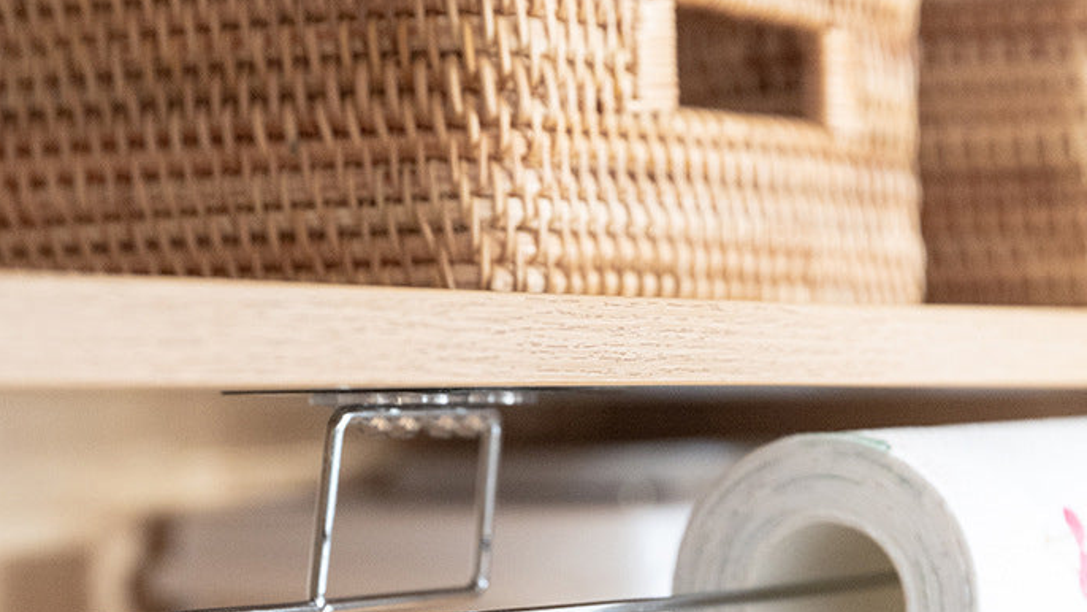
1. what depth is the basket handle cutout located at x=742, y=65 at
960mm
